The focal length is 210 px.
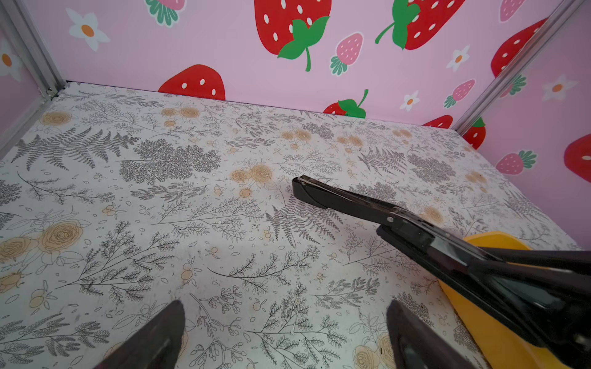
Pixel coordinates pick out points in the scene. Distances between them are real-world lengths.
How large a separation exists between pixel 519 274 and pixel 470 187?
481mm

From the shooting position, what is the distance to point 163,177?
0.34 metres

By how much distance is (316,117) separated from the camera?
571mm

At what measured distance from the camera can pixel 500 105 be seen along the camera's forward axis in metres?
0.68

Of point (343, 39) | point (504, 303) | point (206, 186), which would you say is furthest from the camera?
point (343, 39)

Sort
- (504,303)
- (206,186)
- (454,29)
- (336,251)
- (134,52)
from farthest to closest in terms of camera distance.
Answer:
(454,29)
(134,52)
(206,186)
(336,251)
(504,303)

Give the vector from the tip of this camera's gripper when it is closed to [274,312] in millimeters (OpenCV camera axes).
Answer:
(-15, 87, 160)

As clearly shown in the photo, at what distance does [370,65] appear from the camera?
22.21 inches

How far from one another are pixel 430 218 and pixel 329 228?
23.6 cm

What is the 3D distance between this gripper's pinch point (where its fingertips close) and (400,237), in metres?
0.18

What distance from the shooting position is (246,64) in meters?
0.50

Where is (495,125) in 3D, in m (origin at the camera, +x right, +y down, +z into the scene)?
(0.698, -0.213, 0.691)

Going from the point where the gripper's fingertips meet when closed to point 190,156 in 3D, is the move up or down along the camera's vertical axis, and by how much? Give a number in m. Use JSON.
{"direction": "up", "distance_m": 0.115}

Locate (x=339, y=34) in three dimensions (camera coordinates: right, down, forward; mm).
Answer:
(127, -357, 498)

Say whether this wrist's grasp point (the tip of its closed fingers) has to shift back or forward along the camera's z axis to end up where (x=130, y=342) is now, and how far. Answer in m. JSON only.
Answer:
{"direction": "back", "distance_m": 0.025}

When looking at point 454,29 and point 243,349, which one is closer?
point 243,349

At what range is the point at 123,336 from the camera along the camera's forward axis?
21.0cm

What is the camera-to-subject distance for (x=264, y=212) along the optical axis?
34.1cm

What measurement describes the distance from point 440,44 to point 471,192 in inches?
14.89

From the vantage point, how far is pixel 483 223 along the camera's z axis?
456 millimetres

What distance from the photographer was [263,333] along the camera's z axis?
0.784ft

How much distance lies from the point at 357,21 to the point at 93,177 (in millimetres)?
605

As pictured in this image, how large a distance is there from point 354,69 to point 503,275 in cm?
54.6

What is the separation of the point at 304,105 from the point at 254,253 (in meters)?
0.46

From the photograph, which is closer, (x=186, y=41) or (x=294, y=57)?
(x=186, y=41)

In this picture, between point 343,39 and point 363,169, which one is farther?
point 343,39

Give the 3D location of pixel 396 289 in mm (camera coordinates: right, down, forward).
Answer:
(164, 135, 310)
